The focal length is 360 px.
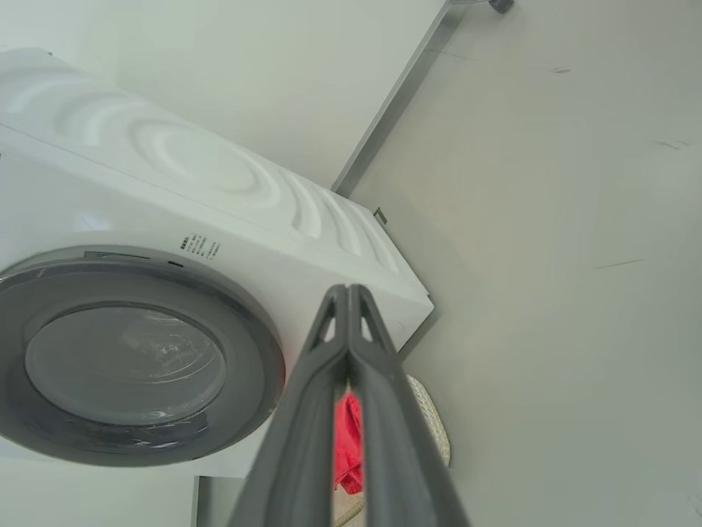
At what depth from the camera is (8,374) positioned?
0.46 meters

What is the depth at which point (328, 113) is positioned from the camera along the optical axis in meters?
0.99

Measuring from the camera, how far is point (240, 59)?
89.0 centimetres

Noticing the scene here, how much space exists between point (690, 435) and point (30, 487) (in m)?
1.47

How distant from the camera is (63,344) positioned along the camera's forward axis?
49.8 cm

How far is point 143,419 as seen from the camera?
60.1 cm

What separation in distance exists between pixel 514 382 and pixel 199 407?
0.52 metres

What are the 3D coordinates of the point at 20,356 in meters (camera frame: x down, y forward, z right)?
(0.127, 0.458, -0.459)

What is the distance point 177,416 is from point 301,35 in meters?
0.89

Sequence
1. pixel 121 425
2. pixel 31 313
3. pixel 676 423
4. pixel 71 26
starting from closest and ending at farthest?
pixel 676 423, pixel 31 313, pixel 121 425, pixel 71 26

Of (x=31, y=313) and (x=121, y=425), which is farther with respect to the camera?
(x=121, y=425)

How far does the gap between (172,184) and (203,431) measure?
0.42 metres

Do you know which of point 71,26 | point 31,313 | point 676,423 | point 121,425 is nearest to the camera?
point 676,423

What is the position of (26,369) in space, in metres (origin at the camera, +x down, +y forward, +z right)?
(0.153, 0.478, -0.472)

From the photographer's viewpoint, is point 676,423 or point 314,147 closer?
point 676,423

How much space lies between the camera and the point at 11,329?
0.42 m

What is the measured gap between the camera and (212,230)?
1.533 ft

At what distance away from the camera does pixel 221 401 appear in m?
0.58

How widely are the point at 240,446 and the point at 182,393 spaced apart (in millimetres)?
151

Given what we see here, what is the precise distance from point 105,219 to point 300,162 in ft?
2.21

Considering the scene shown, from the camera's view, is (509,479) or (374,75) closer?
(509,479)

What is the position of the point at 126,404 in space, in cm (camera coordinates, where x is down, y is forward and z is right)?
(24.9, 59.4, -39.7)

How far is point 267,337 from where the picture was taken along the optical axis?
510 millimetres
